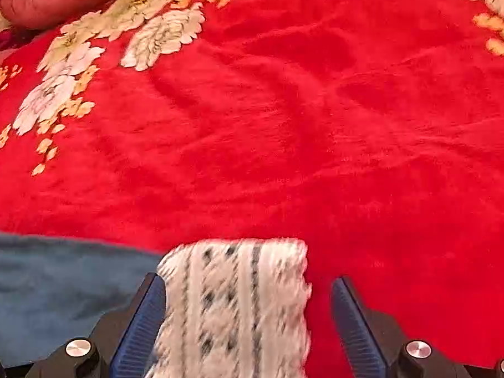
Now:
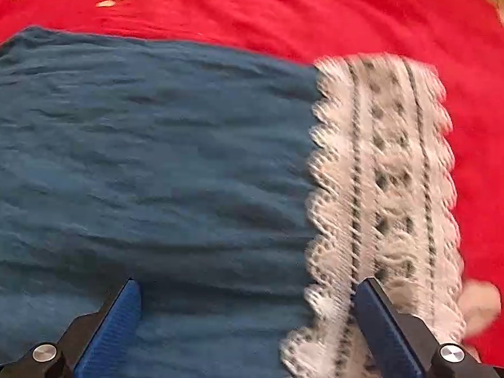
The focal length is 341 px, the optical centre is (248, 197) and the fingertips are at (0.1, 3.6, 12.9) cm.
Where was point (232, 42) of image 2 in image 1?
[124, 207]
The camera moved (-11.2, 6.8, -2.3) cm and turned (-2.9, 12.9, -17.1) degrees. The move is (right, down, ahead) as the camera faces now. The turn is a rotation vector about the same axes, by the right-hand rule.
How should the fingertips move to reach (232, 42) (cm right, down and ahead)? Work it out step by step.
Same point in image 1: (124, 207)
Lens distortion: large, but it mostly cancels out here
With the camera's turn undone = (124, 207) rotated by (2.9, -12.9, 17.1) degrees = (34, 136)
Shift in x = 34 - 232 = -198 px
Pixels from centre = 34 - 248 = -214 px
Depth = (focal length × move right - pixels from centre × move ahead) / shift = (341 × (-11.2) - (-214) × (-2.3)) / (-198) = (-3819.2 - 492.2) / (-198) = -4311.4 / (-198) = 21.8 cm
Right of the camera ≈ -1.1 cm
Down from the camera ≈ -10.7 cm
Offset = (right, down, depth) - fingertips = (-1.1, -10.7, 21.8) - (0.1, 3.6, 12.9) = (-1.2, -14.3, 8.9) cm
Would closing now pinch that exact spot? no
